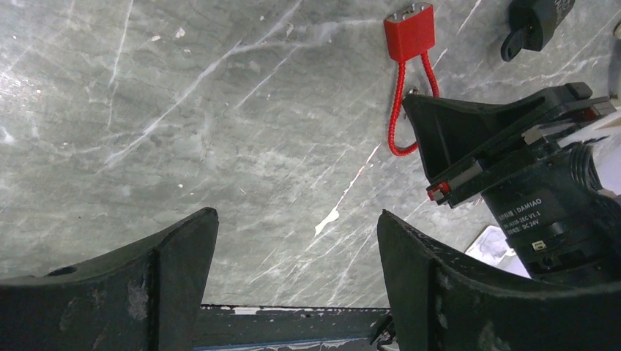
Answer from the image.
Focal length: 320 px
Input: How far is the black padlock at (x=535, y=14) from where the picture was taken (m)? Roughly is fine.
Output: 0.27 m
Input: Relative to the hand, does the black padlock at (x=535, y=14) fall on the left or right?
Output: Right
